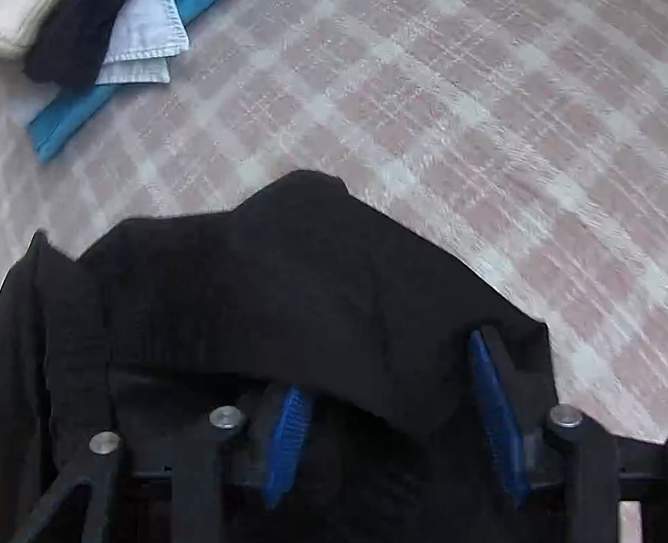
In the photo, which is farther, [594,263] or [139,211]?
[139,211]

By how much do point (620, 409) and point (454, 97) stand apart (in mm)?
128

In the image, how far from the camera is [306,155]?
0.529 ft

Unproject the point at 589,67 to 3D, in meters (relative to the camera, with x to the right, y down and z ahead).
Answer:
(0.100, -0.080, 0.133)

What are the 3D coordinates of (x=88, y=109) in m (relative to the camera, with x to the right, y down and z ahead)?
(-0.148, -0.089, 0.209)

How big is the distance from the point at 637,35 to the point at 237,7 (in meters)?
0.20

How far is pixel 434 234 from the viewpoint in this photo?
0.14m

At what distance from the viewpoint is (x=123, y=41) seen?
185 millimetres

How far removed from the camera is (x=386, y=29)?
16.3 centimetres

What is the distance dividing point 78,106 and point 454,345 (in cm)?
23.5

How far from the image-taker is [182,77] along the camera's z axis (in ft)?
0.64

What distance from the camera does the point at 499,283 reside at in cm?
13.2

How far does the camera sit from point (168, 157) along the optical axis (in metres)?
0.18

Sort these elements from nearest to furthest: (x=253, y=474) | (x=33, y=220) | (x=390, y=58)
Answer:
(x=253, y=474)
(x=390, y=58)
(x=33, y=220)

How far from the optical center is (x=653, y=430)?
0.348 feet

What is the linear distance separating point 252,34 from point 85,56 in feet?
0.31

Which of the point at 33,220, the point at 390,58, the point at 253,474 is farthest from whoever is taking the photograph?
the point at 33,220

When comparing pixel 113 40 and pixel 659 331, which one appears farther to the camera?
pixel 113 40

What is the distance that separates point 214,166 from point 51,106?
13.3 centimetres

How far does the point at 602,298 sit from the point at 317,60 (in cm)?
14.8

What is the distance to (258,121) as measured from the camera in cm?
17.2

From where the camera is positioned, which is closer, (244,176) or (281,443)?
(281,443)

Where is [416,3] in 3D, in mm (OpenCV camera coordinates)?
(34, -119, 161)
